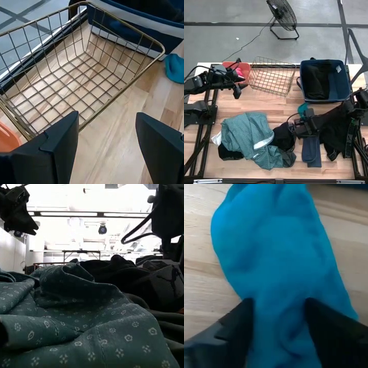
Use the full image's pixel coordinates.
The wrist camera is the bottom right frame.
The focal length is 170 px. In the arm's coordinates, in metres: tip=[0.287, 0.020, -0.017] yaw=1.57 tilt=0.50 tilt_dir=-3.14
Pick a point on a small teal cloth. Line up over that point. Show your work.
Small teal cloth: pixel (273, 255)
Going straight down, the gripper lands at: (282, 305)
Gap right in the image ≈ -0.006 m
Gap up in the image ≈ 0.032 m
Image right, in the arm's axes = (cos(yaw), sin(yaw)) = (cos(1.57), sin(1.57)) = (0.001, 1.000)
Image up, in the arm's axes = (-sin(yaw), cos(yaw)) = (-1.000, 0.001)
Move = gap right × image right + gap up × image up = -0.006 × (0.001, 1.000) + 0.032 × (-1.000, 0.001) = (-0.032, -0.006) m
Target = tip + move = (0.287, 0.020) + (-0.032, -0.006) = (0.255, 0.014) m
Distance to move = √((-0.032)² + (-0.006)²) = 0.033 m
Lined up before the move (within 0.02 m)? 0.033 ≥ 0.02, so no
